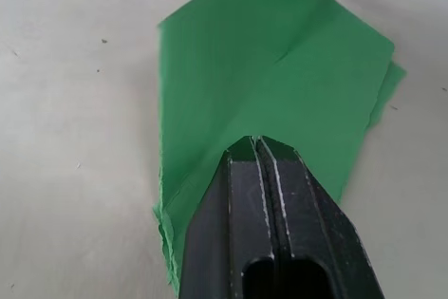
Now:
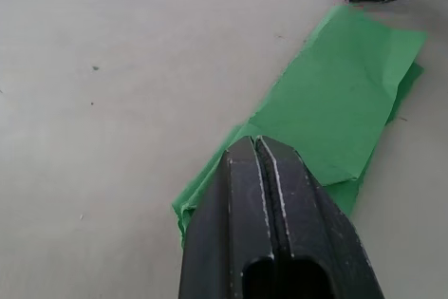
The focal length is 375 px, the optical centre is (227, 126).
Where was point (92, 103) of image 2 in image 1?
[99, 75]
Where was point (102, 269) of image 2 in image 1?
[93, 219]
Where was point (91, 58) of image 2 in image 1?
[102, 36]
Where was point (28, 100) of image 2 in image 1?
[39, 67]
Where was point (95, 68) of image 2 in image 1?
[103, 41]
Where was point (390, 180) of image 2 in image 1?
[378, 163]
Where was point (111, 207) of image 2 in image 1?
[107, 165]
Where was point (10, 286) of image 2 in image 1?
[6, 227]
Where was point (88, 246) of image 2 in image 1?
[82, 198]
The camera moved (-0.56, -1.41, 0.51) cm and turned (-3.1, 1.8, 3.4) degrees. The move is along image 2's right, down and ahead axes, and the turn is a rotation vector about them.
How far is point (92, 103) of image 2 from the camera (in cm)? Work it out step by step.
In image 1: (99, 75)
Lens distortion: small
With the camera's turn undone = (99, 75) rotated by (3.1, -1.8, -3.4) degrees = (81, 62)
Disparity in y = 62 - 103 = -41 px
Pixels from centre = 62 - 126 = -64 px
Depth = (focal length · move down - pixels from centre · move ahead) / disparity = (375 · (-1.41) - (-64) · 0.51) / (-41) = (-528.75 - (-32.64)) / (-41) = -496.11 / (-41) = 12.1 cm
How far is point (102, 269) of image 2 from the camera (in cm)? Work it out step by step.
In image 1: (93, 219)
Lens distortion: small
With the camera's turn undone = (93, 219) rotated by (3.1, -1.8, -3.4) degrees = (87, 207)
Disparity in y = 207 - 269 = -62 px
Pixels from centre = 207 - 126 = 81 px
Depth = (focal length · move down - pixels from centre · move ahead) / disparity = (375 · (-1.41) - 81 · 0.51) / (-62) = (-528.75 - 41.31) / (-62) = -570.06 / (-62) = 9.2 cm
